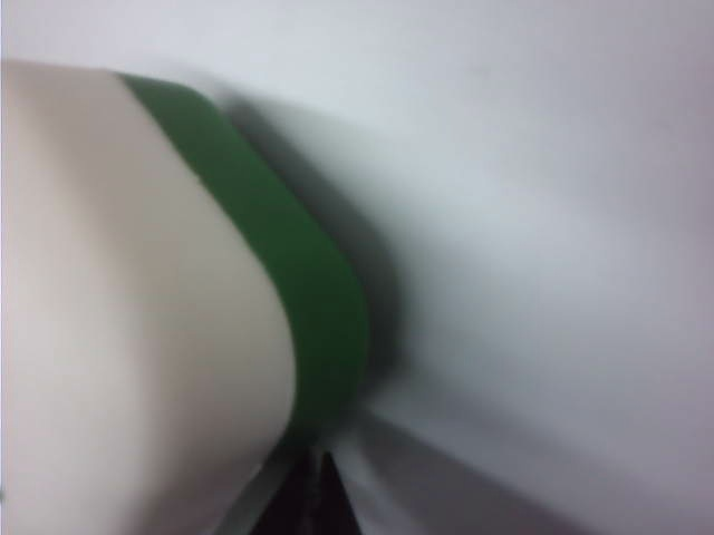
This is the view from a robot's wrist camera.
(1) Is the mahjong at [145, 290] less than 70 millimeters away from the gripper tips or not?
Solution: Yes
